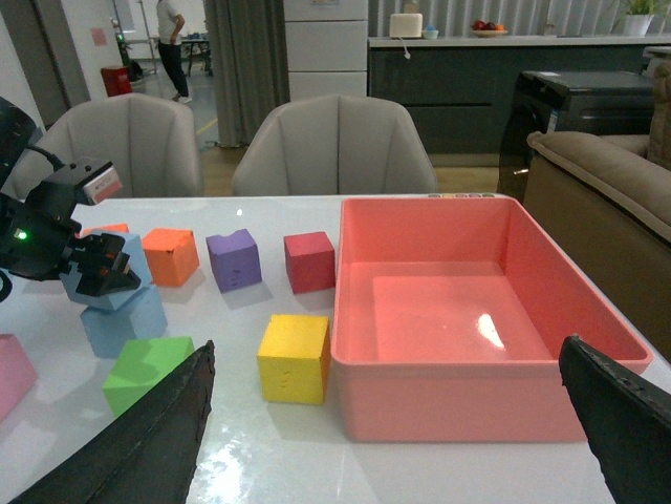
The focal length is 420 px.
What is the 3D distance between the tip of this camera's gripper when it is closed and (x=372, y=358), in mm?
378

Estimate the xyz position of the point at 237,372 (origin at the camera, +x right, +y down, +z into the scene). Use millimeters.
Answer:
(-107, 125, 452)

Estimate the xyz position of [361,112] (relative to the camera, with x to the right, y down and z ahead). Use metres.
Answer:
(0.062, -0.354, 1.025)

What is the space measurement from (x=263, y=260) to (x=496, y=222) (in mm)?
353

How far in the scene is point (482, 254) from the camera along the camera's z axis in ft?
2.047

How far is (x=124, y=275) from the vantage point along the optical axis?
0.403 meters

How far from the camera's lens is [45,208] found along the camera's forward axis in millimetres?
351

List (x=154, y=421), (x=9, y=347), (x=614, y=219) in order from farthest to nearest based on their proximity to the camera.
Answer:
(x=614, y=219), (x=9, y=347), (x=154, y=421)

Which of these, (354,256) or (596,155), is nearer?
(354,256)

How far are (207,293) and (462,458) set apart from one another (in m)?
0.386

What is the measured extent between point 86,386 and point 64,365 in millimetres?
52

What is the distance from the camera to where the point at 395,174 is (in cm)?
101.5

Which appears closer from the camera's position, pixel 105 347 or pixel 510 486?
pixel 510 486

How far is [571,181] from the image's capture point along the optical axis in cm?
141.2

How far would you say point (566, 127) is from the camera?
1660 millimetres

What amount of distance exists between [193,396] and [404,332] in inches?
17.03

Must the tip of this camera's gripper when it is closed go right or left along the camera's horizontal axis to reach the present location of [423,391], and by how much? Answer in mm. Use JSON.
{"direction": "right", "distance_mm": 60}

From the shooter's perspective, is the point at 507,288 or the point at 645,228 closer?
the point at 507,288

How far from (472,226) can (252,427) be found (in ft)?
1.327

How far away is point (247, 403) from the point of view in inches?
16.33

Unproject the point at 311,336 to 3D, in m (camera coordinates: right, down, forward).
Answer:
(-0.023, 0.076, 0.401)

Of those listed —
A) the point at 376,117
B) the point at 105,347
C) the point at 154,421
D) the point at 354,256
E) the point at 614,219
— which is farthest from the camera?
the point at 614,219

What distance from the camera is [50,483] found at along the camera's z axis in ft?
0.202

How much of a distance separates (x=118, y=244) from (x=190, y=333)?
0.532 ft

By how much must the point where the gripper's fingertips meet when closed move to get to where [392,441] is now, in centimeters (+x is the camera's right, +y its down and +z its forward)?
(4.2, 14.0, 26.7)

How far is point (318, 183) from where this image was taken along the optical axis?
1066 mm

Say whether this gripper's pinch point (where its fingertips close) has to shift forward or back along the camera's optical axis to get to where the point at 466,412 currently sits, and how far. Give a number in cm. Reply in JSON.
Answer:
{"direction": "forward", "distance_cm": 24.1}
